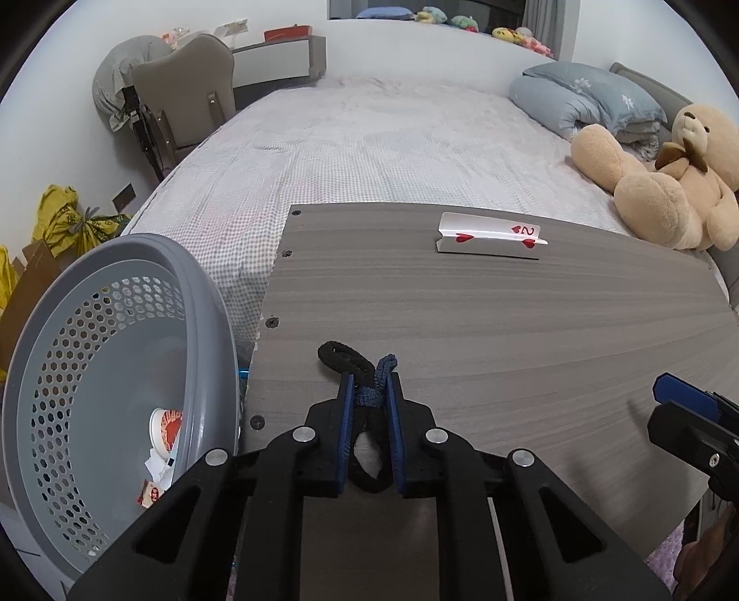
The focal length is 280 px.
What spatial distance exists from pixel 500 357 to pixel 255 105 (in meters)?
1.152

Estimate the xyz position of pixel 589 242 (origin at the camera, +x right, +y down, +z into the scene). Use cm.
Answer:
(22.3, -6.9, 21.8)

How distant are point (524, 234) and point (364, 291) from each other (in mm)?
134

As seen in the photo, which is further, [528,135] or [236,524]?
[528,135]

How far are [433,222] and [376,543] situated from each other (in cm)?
21.5

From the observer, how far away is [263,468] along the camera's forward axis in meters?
0.063

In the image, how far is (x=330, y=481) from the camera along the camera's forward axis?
0.065m

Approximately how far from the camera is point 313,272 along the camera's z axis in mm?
181

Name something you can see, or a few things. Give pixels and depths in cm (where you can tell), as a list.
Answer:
- bent playing card (490, 236): 18.4 cm
- bed (370, 139): 54.7 cm
- chair (185, 102): 70.5 cm
- tan teddy bear (670, 176)
- grey perforated basket (116, 352)
- desk (508, 333): 15.6 cm

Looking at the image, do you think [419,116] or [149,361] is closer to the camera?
[149,361]

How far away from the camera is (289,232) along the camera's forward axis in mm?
204

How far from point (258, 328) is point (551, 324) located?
184 millimetres

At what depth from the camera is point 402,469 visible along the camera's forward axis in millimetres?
69

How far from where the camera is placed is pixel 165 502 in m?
0.044

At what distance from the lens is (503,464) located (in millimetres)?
68

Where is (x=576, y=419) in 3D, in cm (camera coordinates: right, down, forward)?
(11.8, 6.3, 12.2)

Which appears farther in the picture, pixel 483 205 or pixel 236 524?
pixel 483 205

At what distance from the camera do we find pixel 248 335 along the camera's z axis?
380 mm
